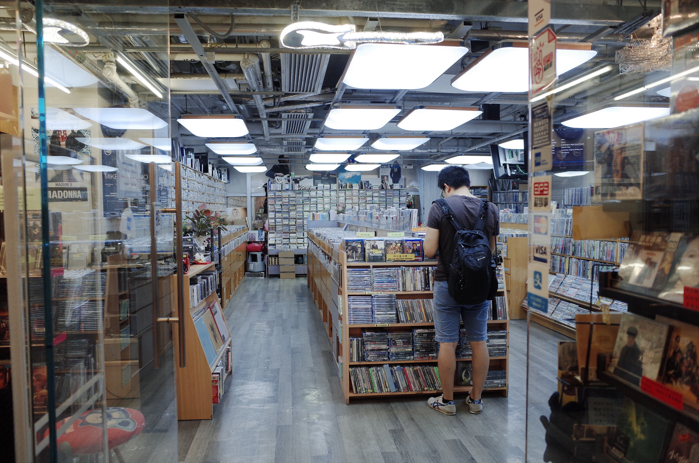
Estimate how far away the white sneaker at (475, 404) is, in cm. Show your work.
Edge pixels: (470, 395), (470, 412)
Real span across the line of sight ≈ 11.8 cm
Span in pixels = 412 - 395 = 17 px
Focal length ≈ 540 px
Depth = focal length * real span / span in pixels = 540 * 11.8 / 17 = 374.8 cm
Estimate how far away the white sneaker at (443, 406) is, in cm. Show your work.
Edge pixels: (428, 399), (456, 412)
Real span across the line of sight ≈ 21.1 cm
Span in pixels = sqrt((456 - 428)^2 + (412 - 399)^2) = 31 px
Depth = focal length * real span / span in pixels = 540 * 21.1 / 31 = 367.5 cm
